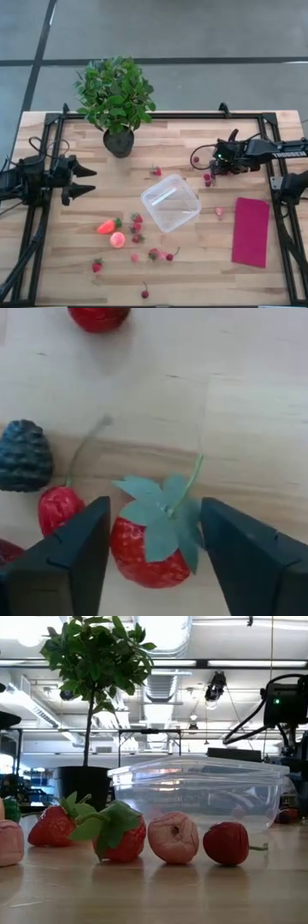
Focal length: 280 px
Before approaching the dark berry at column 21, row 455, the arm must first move 53 mm left and 22 mm up.
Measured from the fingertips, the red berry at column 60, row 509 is 40 mm away.
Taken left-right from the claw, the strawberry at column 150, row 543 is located 5 mm left.
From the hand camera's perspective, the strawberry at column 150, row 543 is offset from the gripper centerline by 9 mm down.
